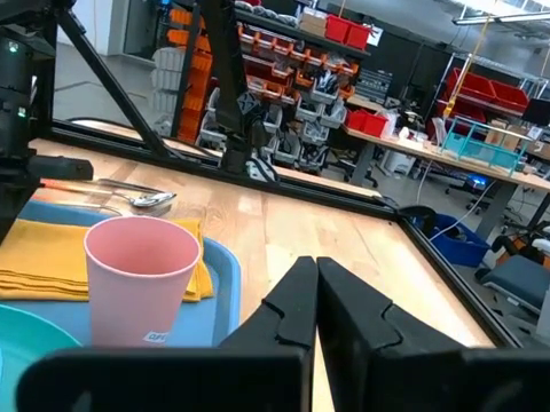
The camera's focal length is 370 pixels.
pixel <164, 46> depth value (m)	2.43
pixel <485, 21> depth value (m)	4.38
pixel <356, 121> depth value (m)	2.27
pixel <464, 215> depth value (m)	3.31
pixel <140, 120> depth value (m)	0.66
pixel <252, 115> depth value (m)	0.68
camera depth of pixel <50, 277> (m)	0.34
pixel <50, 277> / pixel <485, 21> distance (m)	5.37
